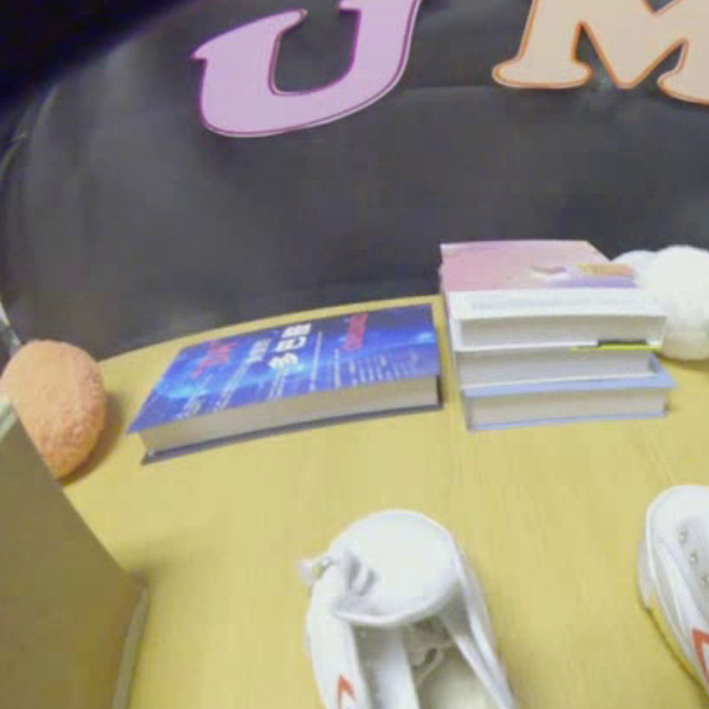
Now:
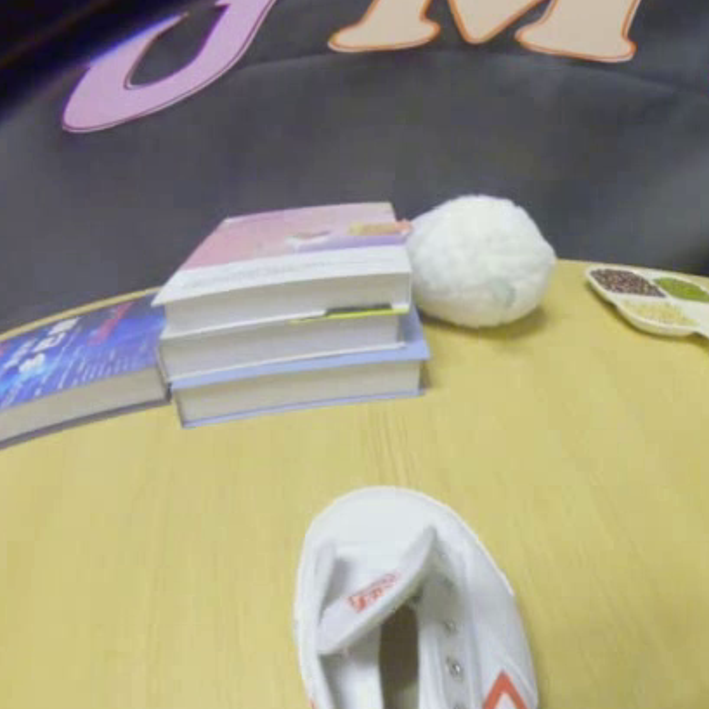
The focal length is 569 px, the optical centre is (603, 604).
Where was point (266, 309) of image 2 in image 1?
[546, 336]
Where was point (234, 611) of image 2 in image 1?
[566, 576]
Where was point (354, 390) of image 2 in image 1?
[612, 410]
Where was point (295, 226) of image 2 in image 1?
[522, 260]
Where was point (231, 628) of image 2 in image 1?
[566, 589]
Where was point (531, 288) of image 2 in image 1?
out of view
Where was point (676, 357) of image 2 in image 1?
out of view
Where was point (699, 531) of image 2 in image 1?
out of view
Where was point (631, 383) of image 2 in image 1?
out of view
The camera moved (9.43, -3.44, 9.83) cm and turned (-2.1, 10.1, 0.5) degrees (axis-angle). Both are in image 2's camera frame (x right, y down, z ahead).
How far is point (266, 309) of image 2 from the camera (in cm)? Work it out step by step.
Match in image 1: (546, 336)
Lens distortion: too large to triangulate
Estimated depth ≈ 25.1 cm
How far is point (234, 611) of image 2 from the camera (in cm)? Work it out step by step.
Match in image 1: (566, 576)
Lens distortion: too large to triangulate
Estimated depth ≈ 23.1 cm
